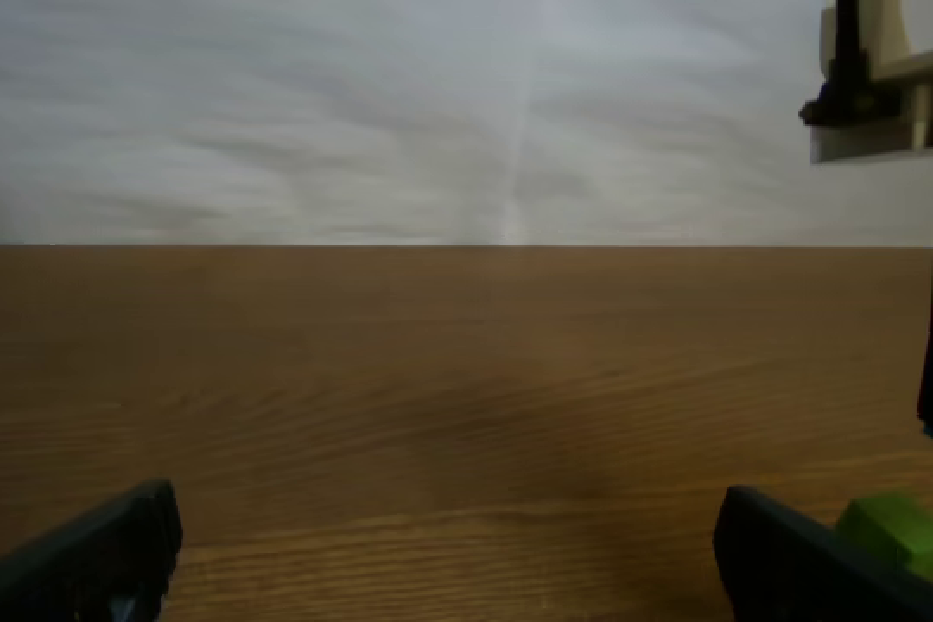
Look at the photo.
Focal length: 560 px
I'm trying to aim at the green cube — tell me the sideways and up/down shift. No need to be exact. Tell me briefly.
Move 7 inches to the right and 4 inches down.
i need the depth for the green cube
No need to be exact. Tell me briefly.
9 inches.
